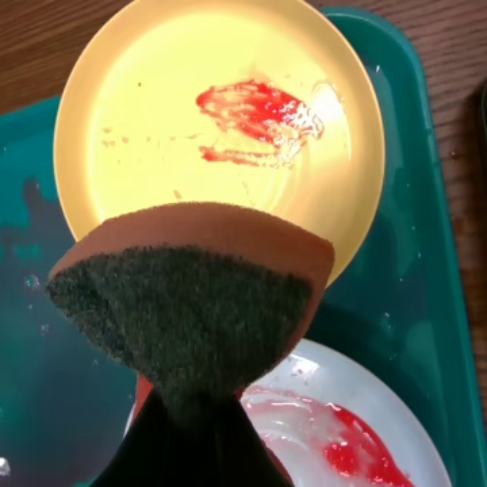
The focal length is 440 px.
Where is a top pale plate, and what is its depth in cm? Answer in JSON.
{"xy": [219, 103], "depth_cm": 24.5}
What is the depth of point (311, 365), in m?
0.242
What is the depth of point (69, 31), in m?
0.293
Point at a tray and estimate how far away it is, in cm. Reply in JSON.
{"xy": [19, 397], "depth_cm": 33.5}
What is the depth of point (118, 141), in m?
0.270
